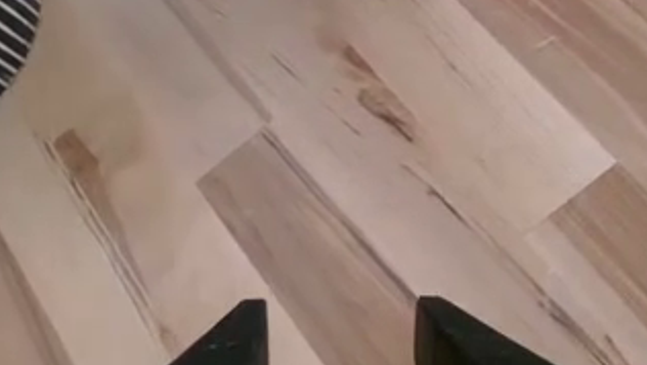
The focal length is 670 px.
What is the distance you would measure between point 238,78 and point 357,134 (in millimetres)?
60

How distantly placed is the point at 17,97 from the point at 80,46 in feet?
0.133

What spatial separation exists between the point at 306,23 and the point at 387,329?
0.135m

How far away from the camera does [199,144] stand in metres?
0.289

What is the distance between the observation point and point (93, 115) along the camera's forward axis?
0.305 meters

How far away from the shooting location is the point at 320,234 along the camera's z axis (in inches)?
10.52

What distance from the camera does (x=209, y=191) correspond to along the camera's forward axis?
0.926 ft

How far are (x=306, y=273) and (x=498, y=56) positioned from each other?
11.5 centimetres

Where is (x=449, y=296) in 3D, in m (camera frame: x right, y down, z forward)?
(0.047, 0.043, 0.250)

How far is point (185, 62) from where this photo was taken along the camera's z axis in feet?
0.988

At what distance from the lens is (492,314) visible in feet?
0.805

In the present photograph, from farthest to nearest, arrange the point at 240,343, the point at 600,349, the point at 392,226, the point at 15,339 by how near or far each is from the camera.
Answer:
the point at 15,339 → the point at 392,226 → the point at 600,349 → the point at 240,343

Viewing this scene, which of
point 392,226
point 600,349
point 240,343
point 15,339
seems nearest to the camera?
point 240,343

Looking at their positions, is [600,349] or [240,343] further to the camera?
[600,349]

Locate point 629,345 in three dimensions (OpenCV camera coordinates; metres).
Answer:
(0.105, 0.057, 0.233)

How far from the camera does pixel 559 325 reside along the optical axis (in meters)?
0.239

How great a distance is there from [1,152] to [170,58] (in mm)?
96

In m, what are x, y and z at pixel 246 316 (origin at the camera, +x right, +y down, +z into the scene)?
(-0.011, 0.019, 0.094)

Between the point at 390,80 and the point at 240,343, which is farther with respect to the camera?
the point at 390,80

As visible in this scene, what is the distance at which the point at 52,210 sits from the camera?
11.70 inches

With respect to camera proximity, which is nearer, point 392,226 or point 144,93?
point 392,226

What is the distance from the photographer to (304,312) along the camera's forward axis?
0.855 ft

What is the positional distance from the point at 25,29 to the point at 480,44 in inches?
8.32
